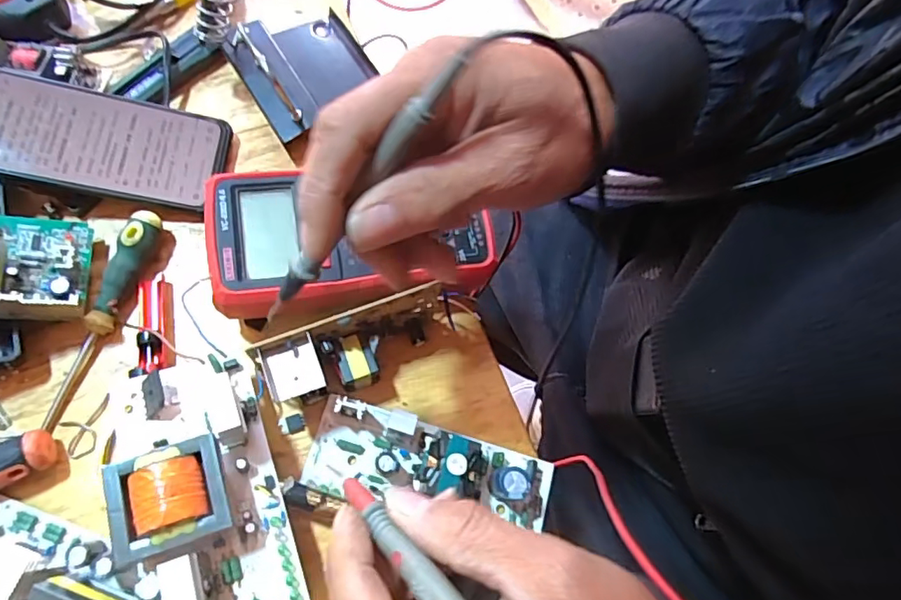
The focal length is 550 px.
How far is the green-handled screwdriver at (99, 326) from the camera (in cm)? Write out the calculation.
Edges: (141, 210), (51, 433)
Actual size across the line of sight: about 15.6 cm
Size in the image = sqrt((141 - 51)^2 + (433 - 210)^2) = 240 px
Distance from the camera = focal length * actual size / size in the image = 550 * 15.6 / 240 = 35.8 cm
